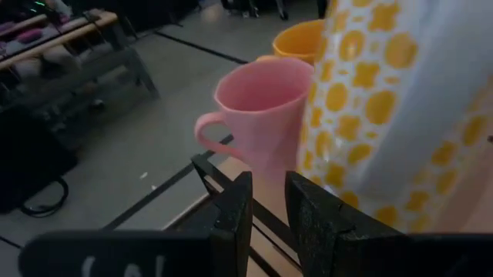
The gap between the jaw tips and the pink mug at (262, 115) is about 3.4 inches.
